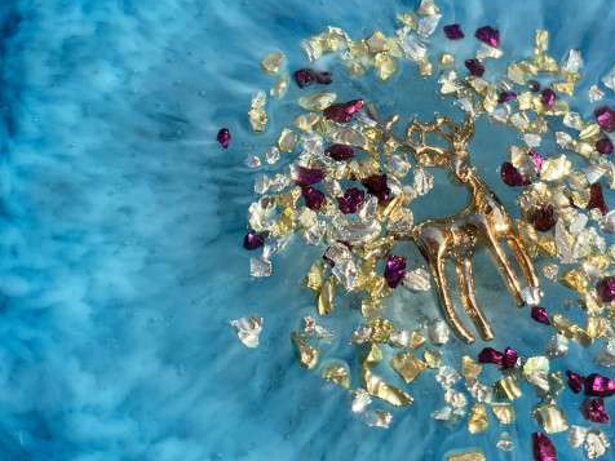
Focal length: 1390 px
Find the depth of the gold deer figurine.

~17.4 cm

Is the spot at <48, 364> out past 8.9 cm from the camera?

yep

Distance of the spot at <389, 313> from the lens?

~17.2 cm

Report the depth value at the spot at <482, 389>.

~16.9 cm

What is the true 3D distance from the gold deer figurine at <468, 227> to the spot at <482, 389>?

~2.0 cm

